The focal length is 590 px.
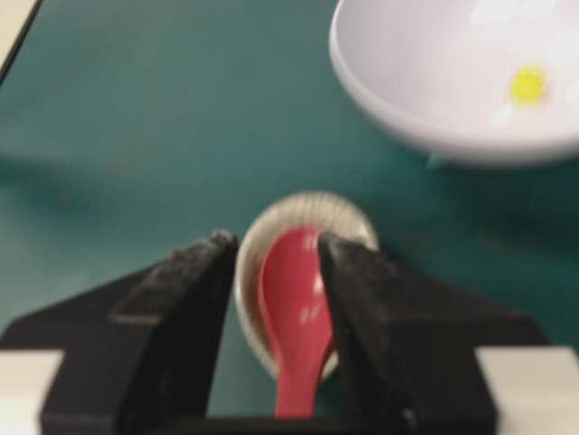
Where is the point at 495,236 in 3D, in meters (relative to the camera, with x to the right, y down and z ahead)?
(0.096, 0.005, 0.268)

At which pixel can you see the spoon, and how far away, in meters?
(297, 314), 0.234 meters

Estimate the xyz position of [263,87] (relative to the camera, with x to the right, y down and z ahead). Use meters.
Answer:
(-0.014, -0.085, 0.361)

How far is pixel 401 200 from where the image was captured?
11.44 inches

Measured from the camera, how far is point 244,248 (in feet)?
0.838

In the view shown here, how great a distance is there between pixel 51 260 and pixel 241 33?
0.638ft

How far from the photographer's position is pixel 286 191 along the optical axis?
0.309 m

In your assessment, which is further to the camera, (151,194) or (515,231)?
(151,194)

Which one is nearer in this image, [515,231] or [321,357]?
[321,357]

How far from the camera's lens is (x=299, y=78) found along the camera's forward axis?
35.8cm

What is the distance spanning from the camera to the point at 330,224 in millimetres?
259

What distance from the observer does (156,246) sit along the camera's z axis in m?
0.307

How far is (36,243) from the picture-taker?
1.070 ft

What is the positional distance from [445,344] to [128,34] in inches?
15.66

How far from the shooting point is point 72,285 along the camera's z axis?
0.998 ft

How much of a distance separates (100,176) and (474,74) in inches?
8.55

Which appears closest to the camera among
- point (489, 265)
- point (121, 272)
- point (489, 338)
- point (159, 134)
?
point (489, 338)

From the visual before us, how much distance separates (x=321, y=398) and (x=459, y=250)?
3.59 inches
